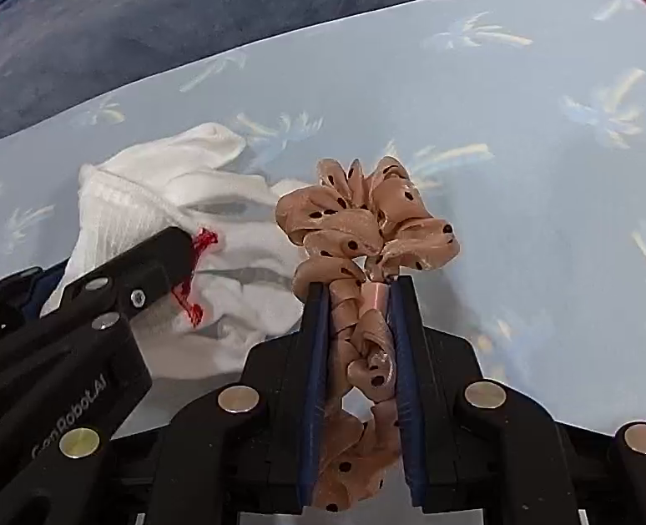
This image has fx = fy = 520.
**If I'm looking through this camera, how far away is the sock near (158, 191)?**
About 171 mm.

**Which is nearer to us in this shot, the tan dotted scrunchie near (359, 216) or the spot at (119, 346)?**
The spot at (119, 346).

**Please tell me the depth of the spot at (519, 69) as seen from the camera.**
About 229 mm.

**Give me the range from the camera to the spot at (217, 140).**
About 175 mm.

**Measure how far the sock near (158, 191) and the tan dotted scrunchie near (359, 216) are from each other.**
About 80 mm.

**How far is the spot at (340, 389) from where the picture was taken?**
About 111 mm.

